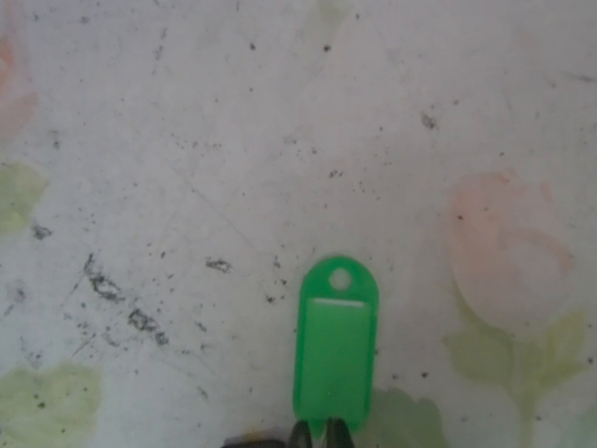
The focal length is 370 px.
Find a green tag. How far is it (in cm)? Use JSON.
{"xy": [337, 295], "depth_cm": 10.3}
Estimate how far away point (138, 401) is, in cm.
10.7
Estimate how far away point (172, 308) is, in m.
0.105
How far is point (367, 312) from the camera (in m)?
0.103
